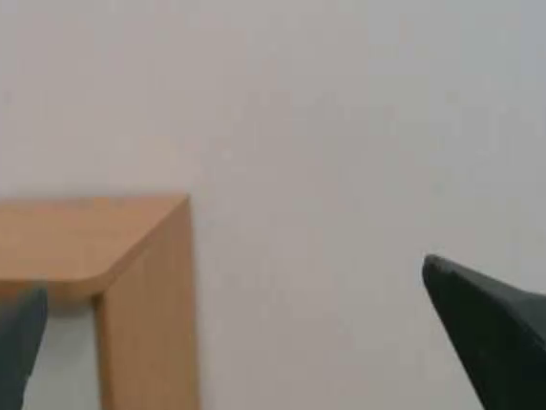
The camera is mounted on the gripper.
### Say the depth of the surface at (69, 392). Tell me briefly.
The depth of the surface at (69, 392) is 39.6 cm.

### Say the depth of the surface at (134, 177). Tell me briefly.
The depth of the surface at (134, 177) is 69.0 cm.

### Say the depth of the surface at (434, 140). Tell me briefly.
The depth of the surface at (434, 140) is 65.6 cm.

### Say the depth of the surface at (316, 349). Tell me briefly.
The depth of the surface at (316, 349) is 71.4 cm.

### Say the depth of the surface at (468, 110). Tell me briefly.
The depth of the surface at (468, 110) is 64.7 cm.

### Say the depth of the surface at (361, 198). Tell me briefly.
The depth of the surface at (361, 198) is 67.4 cm.

